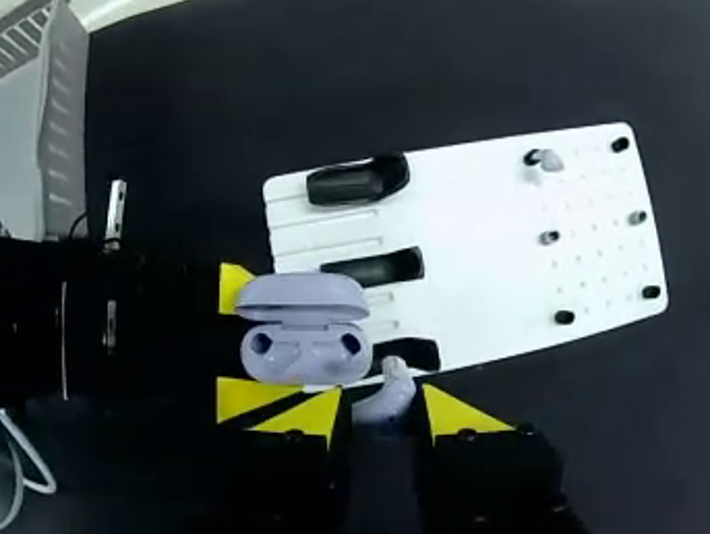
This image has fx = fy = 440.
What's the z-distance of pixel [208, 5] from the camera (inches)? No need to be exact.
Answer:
13 inches
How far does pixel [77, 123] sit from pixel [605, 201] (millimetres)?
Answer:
448 millimetres
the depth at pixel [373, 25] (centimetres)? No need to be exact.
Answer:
32 centimetres
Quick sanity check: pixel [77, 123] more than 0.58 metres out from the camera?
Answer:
No
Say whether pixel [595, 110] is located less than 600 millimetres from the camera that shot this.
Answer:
Yes
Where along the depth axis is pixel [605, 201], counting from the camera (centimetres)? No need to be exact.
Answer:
29 centimetres
